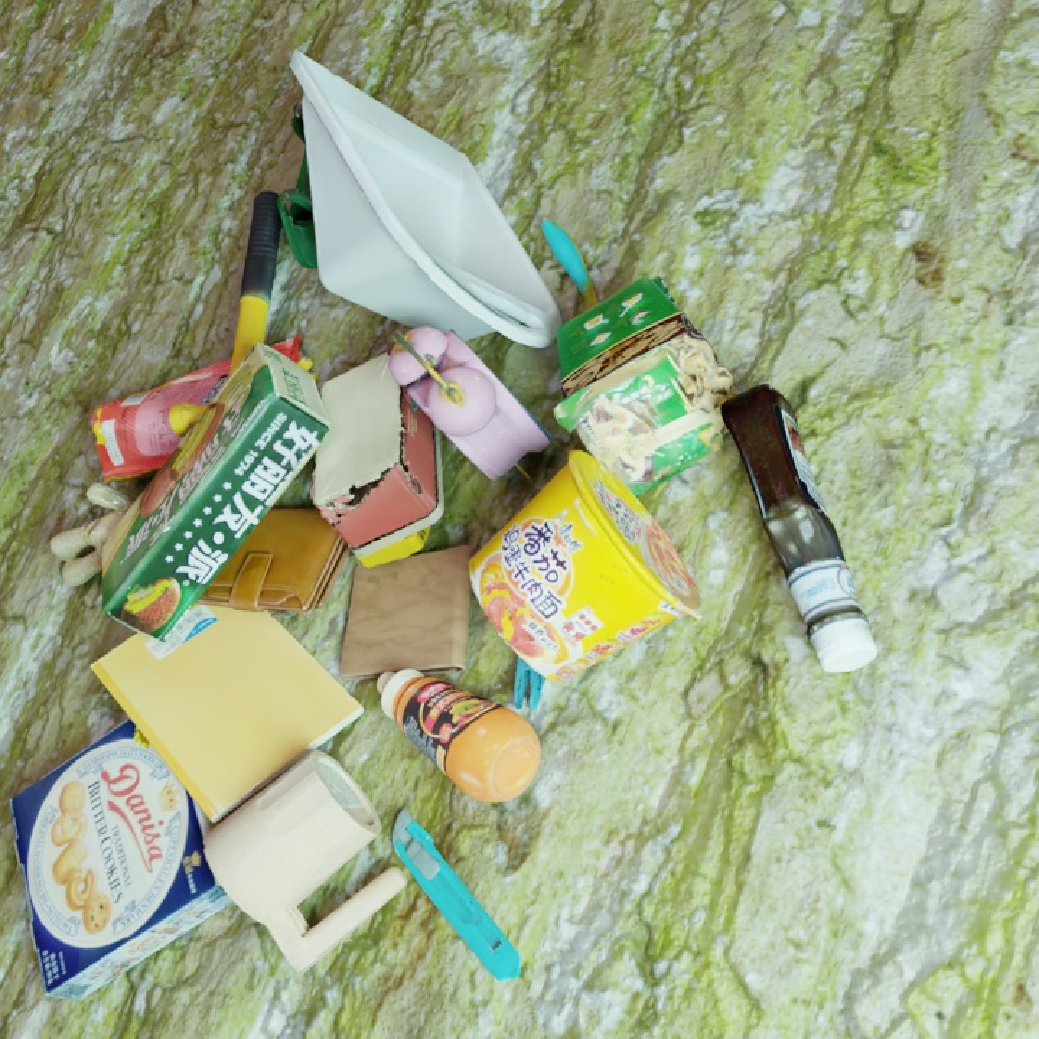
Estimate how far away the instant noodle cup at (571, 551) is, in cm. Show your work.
Edge pixels: (566, 461), (697, 614)
Actual size ≈ 13.9 cm
Apparent size = √((697 − 566)² + (614 − 461)²) = 201 px
Focal length ≈ 1320 px
Depth = focal length × actual size ÷ apparent size = 1320 × 13.9 ÷ 201 = 91.3 cm
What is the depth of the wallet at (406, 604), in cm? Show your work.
Edge pixels: (346, 614), (470, 614)
Actual size ≈ 9.7 cm
Apparent size = 470 − 346 = 124 px
Depth = focal length × actual size ÷ apparent size = 1320 × 9.7 ÷ 124 = 103.3 cm
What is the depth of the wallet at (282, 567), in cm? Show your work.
Edge pixels: (317, 510), (236, 609)
Actual size ≈ 10.7 cm
Apparent size = √((317 − 236)² + (609 − 510)²) = 128 px
Depth = focal length × actual size ÷ apparent size = 1320 × 10.7 ÷ 128 = 110.3 cm
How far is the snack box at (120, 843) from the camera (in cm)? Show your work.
Edge pixels: (31, 921), (199, 814)
Actual size ≈ 16.0 cm
Apparent size = √((199 − 31)² + (921 − 814)²) = 199 px
Depth = focal length × actual size ÷ apparent size = 1320 × 16.0 ÷ 199 = 106.1 cm
